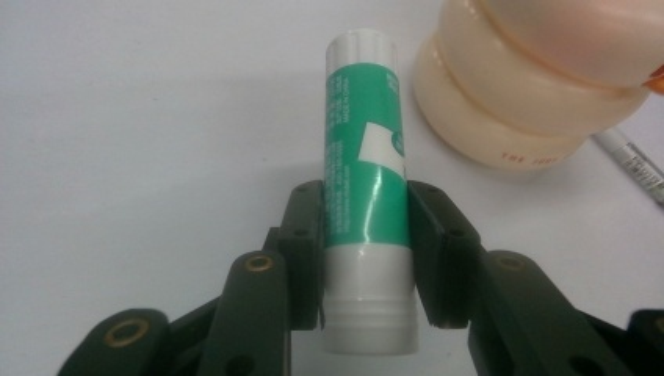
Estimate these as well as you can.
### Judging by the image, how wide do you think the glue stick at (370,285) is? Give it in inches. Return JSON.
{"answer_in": 0.8}

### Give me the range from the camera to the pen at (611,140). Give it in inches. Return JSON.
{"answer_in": 8.3}

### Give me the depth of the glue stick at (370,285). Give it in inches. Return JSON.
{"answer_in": 3.0}

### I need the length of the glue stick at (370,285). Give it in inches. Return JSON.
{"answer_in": 3.4}

